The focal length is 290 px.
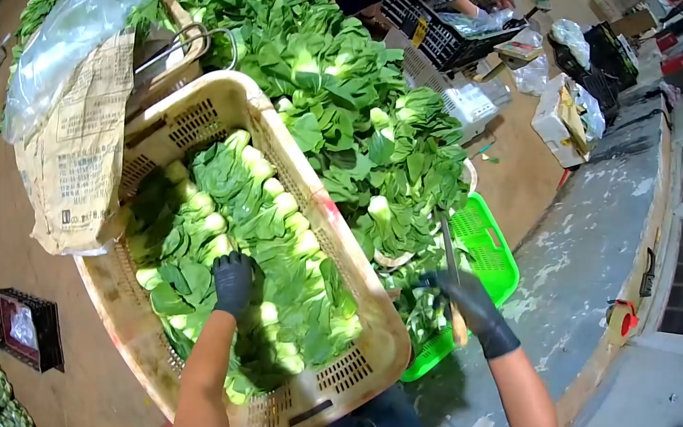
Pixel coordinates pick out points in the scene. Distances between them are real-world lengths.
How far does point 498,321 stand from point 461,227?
3.365 feet

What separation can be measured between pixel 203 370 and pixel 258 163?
0.465 metres

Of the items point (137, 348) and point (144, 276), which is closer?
point (137, 348)

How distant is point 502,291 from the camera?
1161 mm

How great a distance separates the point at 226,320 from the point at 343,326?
29.2 cm

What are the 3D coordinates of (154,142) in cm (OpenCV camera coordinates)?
(-39.6, -16.0, 51.8)

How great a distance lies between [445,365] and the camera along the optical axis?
1.000m

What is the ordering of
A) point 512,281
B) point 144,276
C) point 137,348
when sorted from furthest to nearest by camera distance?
1. point 512,281
2. point 144,276
3. point 137,348

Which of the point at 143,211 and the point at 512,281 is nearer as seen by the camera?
the point at 143,211

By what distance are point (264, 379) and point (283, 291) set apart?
226 millimetres

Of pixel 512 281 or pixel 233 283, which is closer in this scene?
pixel 233 283

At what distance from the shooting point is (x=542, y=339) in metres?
0.742

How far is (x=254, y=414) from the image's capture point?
520mm

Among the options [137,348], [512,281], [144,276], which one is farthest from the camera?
[512,281]

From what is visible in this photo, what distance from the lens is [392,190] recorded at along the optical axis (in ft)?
2.500

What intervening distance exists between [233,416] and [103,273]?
0.438 m

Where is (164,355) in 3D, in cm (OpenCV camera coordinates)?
(-36.9, 29.5, 47.5)

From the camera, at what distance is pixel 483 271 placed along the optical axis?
1295 millimetres

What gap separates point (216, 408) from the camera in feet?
0.921

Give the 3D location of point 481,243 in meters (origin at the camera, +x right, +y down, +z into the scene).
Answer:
(0.651, 0.132, 1.242)

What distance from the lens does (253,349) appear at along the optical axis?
1.966 feet

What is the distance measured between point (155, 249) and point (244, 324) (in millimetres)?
273

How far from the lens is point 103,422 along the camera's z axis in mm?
915
